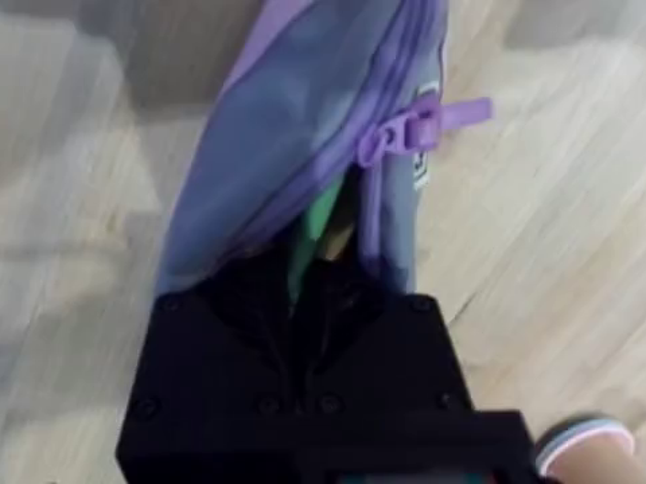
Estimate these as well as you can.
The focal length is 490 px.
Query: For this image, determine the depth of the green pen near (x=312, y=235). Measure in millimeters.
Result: 174
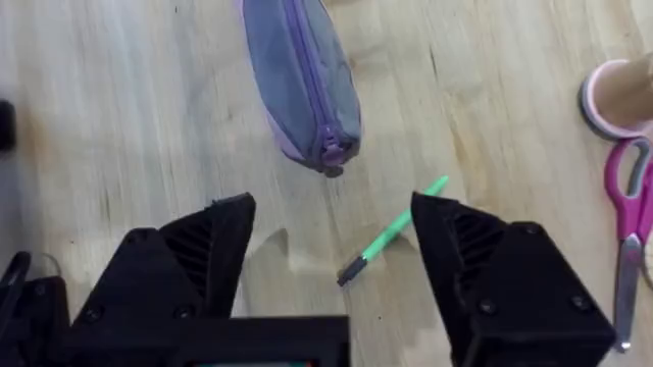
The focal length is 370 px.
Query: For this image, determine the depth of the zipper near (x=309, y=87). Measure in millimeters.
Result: 279
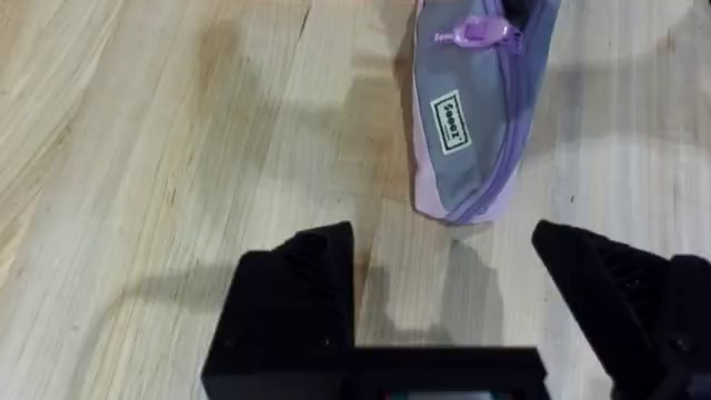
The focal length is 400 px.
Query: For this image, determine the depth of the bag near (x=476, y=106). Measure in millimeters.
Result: 255
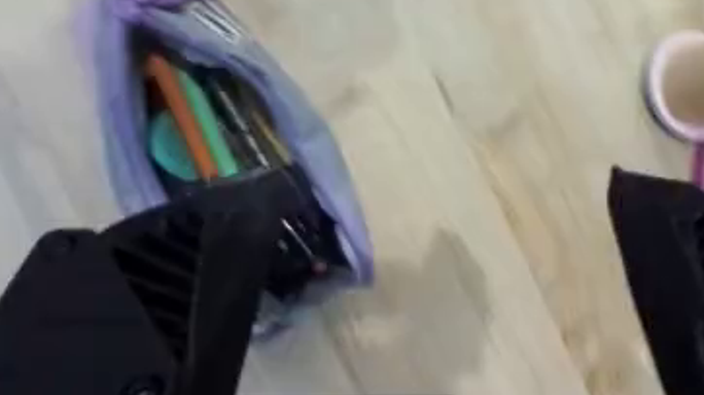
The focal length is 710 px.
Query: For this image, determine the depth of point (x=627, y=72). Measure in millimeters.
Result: 491
